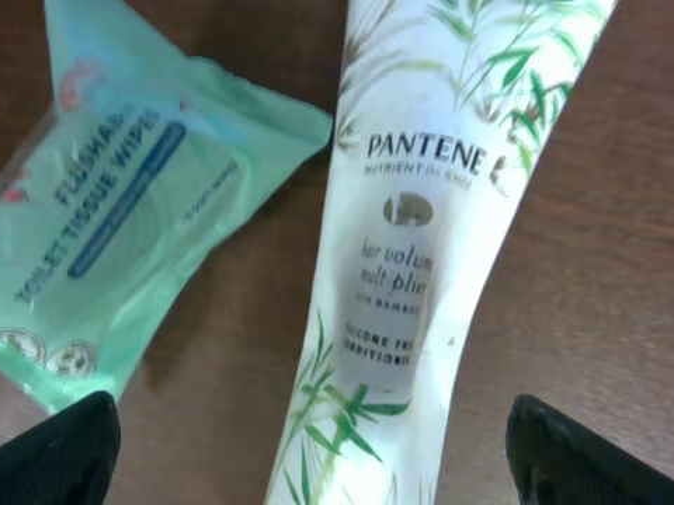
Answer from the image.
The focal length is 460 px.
Q: does the tool need to go right to center on the soft green-and-white tissue pack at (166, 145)
A. Yes
B. No
A: B.
Q: How far ahead of the fingertips, along the gripper's axis, is the soft green-and-white tissue pack?
A. 3 in
B. 2 in
A: B.
Q: Does the robot need to move its hand up or down, as its camera sees things, to point at the soft green-and-white tissue pack?
A. up
B. down
A: A.
